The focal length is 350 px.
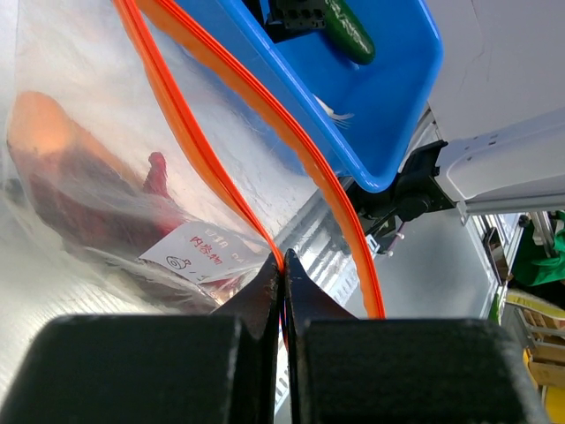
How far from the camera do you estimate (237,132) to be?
41.3cm

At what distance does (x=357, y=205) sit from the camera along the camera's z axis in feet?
1.675

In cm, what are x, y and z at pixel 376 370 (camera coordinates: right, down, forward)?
(0.8, 1.4, 3.1)

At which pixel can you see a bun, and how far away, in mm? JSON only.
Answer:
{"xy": [62, 162], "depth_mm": 298}

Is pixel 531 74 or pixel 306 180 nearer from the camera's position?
pixel 306 180

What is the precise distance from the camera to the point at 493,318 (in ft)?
2.756

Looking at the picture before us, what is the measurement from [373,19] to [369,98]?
121 millimetres

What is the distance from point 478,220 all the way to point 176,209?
75.9 centimetres

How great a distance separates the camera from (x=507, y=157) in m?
0.356

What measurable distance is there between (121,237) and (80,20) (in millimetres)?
200

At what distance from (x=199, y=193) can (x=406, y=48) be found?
15.37 inches

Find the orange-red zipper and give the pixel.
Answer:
[199, 150]

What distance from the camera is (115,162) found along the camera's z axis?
329 mm

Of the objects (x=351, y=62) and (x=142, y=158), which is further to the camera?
(x=351, y=62)

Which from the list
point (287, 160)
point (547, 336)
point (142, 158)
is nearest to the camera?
point (142, 158)

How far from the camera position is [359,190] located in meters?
0.511

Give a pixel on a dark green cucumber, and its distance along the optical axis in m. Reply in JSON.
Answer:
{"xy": [346, 30], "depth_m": 0.506}

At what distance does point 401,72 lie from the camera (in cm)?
51.2

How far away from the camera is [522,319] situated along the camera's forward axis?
357.3cm

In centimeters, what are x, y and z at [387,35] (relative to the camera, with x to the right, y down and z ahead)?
(15.7, -27.3, 52.3)
